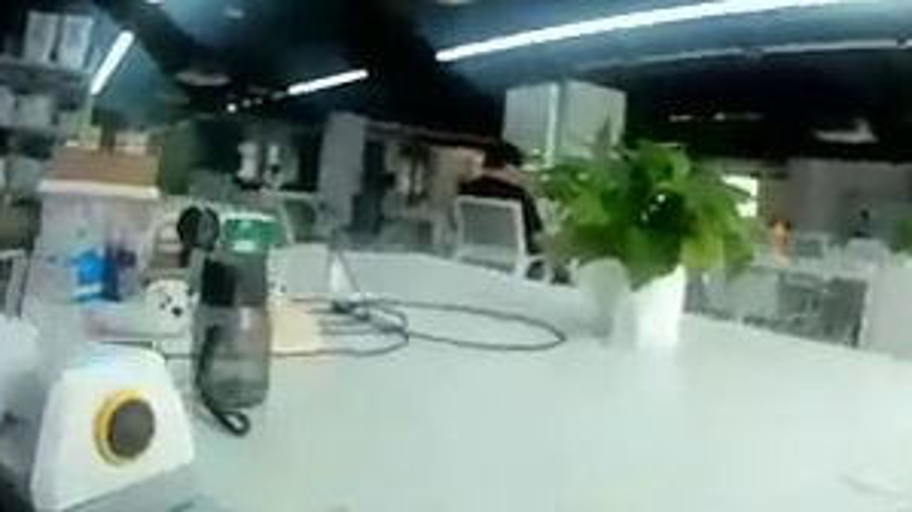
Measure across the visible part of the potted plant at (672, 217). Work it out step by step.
True size ≈ 26.6 cm
Endpoints: (583, 273), (728, 183)
Size in the image = sqrt((728 - 583)^2 + (273 - 183)^2) = 171 px
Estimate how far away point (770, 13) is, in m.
4.021
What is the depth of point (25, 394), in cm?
17.8
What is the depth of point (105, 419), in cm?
18.0
